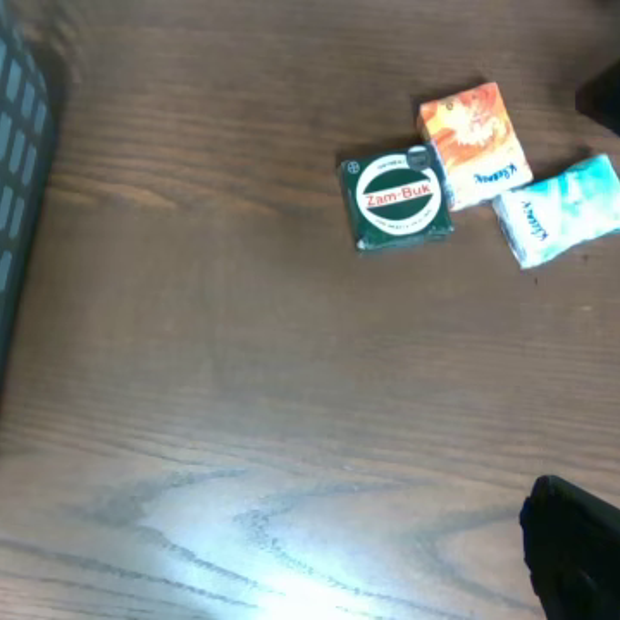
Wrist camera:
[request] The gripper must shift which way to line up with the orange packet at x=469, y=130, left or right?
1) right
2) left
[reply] 1)
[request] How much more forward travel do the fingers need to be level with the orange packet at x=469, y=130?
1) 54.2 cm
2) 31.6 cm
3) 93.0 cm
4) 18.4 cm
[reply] 2)
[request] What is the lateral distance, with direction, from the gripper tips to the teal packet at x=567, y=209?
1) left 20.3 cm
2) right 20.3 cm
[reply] 2)
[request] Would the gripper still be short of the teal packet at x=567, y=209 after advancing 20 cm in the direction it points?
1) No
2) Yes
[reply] 2)
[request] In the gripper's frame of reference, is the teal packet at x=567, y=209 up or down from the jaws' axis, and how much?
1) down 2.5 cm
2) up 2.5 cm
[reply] 1)
